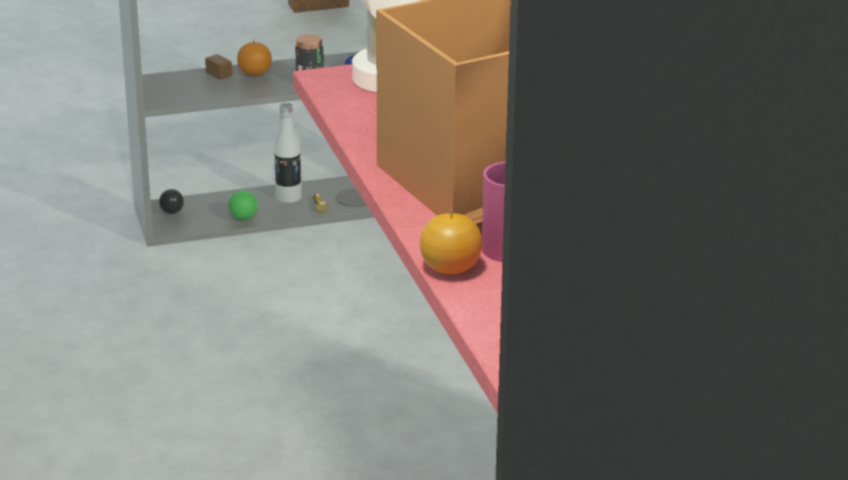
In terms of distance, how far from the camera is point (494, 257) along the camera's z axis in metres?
2.288

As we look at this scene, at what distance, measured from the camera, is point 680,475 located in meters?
2.112

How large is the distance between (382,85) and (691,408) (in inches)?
24.91

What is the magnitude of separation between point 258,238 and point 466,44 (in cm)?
182.6

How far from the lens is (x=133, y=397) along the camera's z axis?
368.5cm

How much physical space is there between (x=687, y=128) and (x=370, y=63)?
0.899m

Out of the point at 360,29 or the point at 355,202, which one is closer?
the point at 355,202

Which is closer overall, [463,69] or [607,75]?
[607,75]

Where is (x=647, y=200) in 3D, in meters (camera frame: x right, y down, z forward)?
(0.226, -0.040, 1.924)

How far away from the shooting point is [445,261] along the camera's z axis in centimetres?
222.4

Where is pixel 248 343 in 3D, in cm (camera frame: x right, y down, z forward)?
(-35.6, 21.0, 386.2)

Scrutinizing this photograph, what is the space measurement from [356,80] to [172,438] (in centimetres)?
109.8

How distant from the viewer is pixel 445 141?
91.39 inches

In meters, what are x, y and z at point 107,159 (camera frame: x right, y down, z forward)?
(-0.764, -0.194, 4.591)

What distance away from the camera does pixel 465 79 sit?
2.269m

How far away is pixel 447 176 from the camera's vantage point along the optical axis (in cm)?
233.8

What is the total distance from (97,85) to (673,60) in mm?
3311

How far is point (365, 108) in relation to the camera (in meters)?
2.668

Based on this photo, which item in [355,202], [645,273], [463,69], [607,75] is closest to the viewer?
[607,75]

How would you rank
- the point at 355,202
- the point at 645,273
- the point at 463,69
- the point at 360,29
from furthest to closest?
the point at 360,29, the point at 355,202, the point at 463,69, the point at 645,273

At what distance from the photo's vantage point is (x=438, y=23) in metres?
2.455

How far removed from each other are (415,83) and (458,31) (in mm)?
154

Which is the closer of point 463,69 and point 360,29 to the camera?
point 463,69
